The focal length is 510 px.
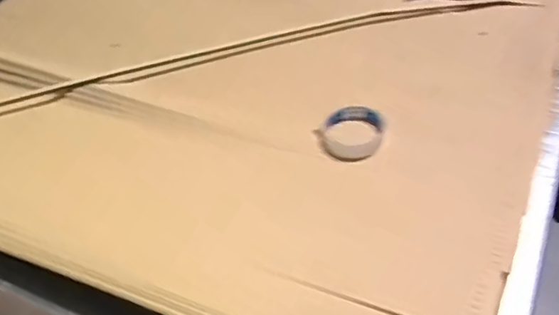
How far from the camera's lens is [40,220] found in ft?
2.184

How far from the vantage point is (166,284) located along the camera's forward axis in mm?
567

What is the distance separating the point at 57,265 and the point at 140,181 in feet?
0.487

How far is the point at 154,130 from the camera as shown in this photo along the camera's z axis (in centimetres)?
75.6

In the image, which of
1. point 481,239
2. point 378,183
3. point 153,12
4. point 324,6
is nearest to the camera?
point 481,239

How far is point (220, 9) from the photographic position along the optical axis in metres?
1.105

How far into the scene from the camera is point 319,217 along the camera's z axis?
0.627 m

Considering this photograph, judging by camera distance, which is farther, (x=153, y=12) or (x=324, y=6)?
(x=153, y=12)

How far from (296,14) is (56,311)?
69.4 centimetres

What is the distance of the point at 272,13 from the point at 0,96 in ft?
1.737

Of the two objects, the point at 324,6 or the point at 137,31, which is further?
the point at 137,31

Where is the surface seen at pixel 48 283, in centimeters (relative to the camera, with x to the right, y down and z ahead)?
(-26.5, 14.4, 58.6)

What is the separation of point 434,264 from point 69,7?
1003 millimetres

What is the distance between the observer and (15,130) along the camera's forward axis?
0.771 metres

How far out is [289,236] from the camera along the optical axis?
2.007ft

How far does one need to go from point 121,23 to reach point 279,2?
392 millimetres

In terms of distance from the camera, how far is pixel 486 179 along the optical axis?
2.019ft

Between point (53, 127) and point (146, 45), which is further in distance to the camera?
point (146, 45)

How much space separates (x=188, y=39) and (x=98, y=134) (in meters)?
0.478

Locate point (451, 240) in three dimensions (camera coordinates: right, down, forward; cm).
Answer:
(19.0, 9.1, 56.5)

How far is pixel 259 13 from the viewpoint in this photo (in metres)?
1.073

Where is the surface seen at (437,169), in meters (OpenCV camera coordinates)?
(0.198, 0.016, 0.642)

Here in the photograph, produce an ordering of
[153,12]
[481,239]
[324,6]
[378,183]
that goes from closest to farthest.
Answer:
[481,239]
[378,183]
[324,6]
[153,12]
